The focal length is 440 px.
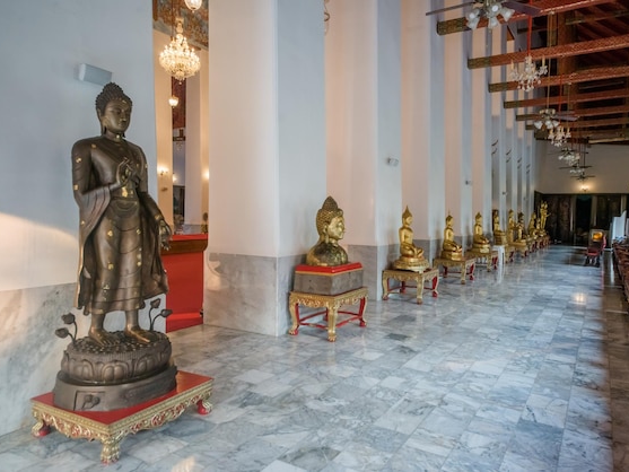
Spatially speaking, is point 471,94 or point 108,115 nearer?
point 108,115

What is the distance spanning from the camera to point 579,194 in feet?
77.2

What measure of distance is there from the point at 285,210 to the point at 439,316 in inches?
102

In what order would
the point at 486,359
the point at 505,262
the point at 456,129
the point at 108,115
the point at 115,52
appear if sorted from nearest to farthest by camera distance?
the point at 108,115, the point at 115,52, the point at 486,359, the point at 456,129, the point at 505,262

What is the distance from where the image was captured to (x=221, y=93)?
5259 mm

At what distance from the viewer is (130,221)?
2.72m

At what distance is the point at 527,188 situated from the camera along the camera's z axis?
21.4 meters

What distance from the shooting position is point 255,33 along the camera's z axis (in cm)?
496

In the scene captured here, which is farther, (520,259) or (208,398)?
(520,259)

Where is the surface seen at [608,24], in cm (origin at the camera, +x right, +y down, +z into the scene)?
(1057, -762, 1537)

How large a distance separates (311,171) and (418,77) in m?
4.85

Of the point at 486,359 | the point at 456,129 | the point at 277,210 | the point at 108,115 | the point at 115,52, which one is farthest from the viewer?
the point at 456,129

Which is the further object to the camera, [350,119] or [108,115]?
[350,119]

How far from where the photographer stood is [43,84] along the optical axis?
2.92 meters

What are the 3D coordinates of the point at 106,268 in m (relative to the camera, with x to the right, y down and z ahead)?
(-1.24, 0.19, 2.64)

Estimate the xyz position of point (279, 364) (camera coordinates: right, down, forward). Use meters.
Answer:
(-0.31, 1.15, 3.93)

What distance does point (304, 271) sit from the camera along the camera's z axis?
16.2ft

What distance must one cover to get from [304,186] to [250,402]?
289cm

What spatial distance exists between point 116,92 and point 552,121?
11.5m

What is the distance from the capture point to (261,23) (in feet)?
16.1

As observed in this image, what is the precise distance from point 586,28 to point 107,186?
19.8m

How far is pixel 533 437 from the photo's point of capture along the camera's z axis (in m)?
2.58

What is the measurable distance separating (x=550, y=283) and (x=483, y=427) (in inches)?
290
